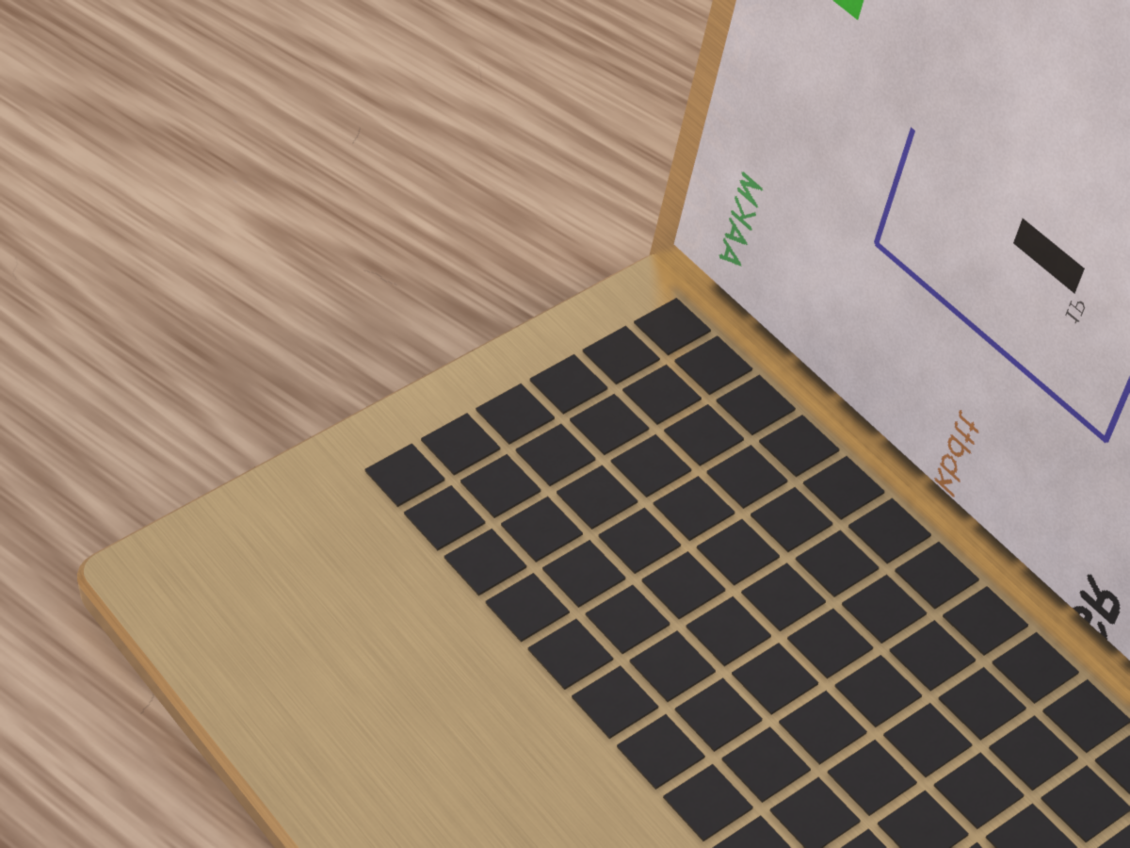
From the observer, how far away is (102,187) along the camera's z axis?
80.6 centimetres

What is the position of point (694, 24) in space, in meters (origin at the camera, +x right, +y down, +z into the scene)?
(0.043, -0.133, 0.861)

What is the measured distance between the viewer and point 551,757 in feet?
2.15

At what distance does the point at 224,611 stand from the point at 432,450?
0.08 m

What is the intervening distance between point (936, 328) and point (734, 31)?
0.10 meters

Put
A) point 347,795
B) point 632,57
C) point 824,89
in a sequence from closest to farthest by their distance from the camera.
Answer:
point 347,795
point 824,89
point 632,57

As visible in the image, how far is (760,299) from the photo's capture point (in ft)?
2.43

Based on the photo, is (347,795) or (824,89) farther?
(824,89)

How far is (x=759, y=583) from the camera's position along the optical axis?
2.265 feet

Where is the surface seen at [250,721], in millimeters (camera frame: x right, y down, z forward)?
(-81, 76, 661)

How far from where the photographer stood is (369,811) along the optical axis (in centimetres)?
64.3

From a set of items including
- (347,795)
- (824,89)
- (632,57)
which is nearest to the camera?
(347,795)

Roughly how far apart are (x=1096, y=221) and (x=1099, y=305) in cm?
2.2

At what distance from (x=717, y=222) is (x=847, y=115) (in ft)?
0.23

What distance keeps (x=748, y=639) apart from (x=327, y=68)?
0.27 m

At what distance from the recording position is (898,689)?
0.67 metres

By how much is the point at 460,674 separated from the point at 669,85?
0.25m

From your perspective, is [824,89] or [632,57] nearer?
[824,89]

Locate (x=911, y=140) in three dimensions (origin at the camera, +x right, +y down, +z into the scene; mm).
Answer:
(90, -74, 670)

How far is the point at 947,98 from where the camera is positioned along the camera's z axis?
0.66m

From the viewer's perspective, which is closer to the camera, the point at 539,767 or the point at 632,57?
the point at 539,767

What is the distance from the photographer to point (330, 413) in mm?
746

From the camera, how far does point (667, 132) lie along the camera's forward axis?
0.83 meters
